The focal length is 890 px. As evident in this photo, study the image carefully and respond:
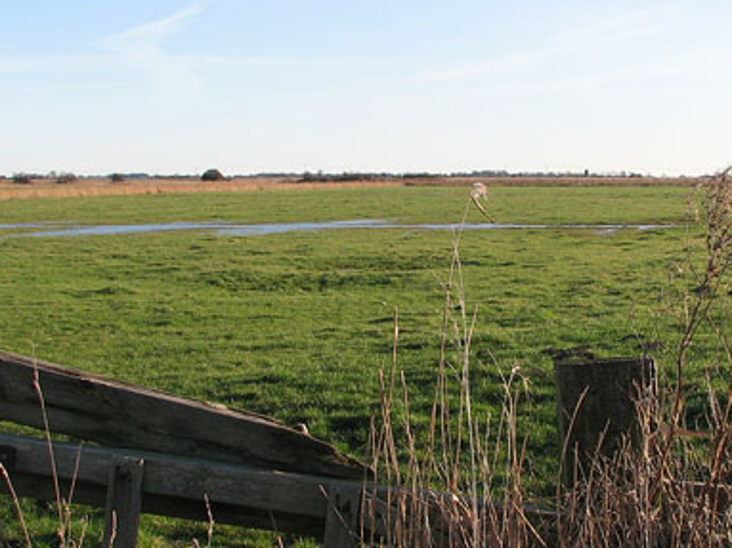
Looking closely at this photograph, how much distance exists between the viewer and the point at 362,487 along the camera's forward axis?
10.6 feet

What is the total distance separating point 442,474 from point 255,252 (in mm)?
25610

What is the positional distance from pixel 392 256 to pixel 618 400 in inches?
913

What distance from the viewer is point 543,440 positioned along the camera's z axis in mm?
7312

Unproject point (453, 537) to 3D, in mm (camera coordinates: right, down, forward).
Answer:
(294, 883, 2924)

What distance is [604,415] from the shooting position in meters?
3.11

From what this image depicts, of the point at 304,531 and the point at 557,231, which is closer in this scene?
the point at 304,531

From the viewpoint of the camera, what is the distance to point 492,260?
990 inches

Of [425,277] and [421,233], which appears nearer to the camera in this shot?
[425,277]

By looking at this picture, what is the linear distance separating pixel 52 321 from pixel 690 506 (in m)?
14.5

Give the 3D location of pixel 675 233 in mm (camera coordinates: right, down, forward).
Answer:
(11589, -1512, 32335)

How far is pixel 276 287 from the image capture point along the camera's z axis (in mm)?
20754

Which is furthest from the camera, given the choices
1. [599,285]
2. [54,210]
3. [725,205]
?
[54,210]

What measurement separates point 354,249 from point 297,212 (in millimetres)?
23139

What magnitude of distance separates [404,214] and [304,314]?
32.3 meters

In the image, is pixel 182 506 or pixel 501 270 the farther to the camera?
pixel 501 270

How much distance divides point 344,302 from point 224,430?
47.9ft

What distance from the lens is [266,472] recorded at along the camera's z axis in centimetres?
333

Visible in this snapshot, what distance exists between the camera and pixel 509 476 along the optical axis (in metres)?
3.13

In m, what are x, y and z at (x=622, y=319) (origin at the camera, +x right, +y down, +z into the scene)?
(4.09, 0.73, 13.83)

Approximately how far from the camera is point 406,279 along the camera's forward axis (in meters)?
21.1

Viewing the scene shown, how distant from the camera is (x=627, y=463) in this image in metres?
3.03

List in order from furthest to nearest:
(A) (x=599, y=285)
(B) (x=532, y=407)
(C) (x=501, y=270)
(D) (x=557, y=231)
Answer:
(D) (x=557, y=231), (C) (x=501, y=270), (A) (x=599, y=285), (B) (x=532, y=407)
